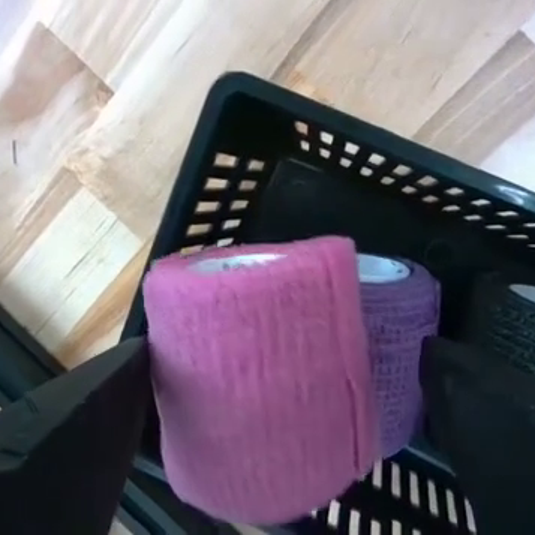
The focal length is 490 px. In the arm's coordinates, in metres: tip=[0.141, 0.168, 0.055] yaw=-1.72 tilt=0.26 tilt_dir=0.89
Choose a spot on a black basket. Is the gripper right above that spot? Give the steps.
Black basket: pixel (255, 176)
Going straight down, the gripper lands at: (288, 354)
Offset right in the image ≈ -0.020 m
Offset up in the image ≈ 0.038 m
Image right, in the arm's axes = (cos(yaw), sin(yaw)) = (cos(-1.72), sin(-1.72)) = (-0.149, -0.989)
Image up, in the arm's axes = (-sin(yaw), cos(yaw)) = (0.989, -0.149)
Move = offset right × image right + offset up × image up = -0.020 × (-0.149, -0.989) + 0.038 × (0.989, -0.149) = (0.041, 0.014) m
New position = tip + move = (0.141, 0.168) + (0.041, 0.014) = (0.182, 0.182) m
Length of the move = √(0.041² + 0.014²) = 0.043 m
Lined up (within 0.02 m)? 0.043 ≥ 0.02, so no
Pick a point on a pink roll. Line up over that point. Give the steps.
Pink roll: pixel (263, 372)
Going straight down, the gripper lands at: (288, 354)
Offset right in the image ≈ -0.003 m
Offset up in the image ≈ 0.004 m
Image right, in the arm's axes = (cos(yaw), sin(yaw)) = (cos(-1.72), sin(-1.72)) = (-0.149, -0.989)
Image up, in the arm's axes = (-sin(yaw), cos(yaw)) = (0.989, -0.149)
Move = offset right × image right + offset up × image up = -0.003 × (-0.149, -0.989) + 0.004 × (0.989, -0.149) = (0.004, 0.002) m
New position = tip + move = (0.141, 0.168) + (0.004, 0.002) = (0.145, 0.170) m
Length of the move = √(0.004² + 0.002²) = 0.004 m
Lined up already (within 0.02 m)? 0.004 < 0.02, so yes
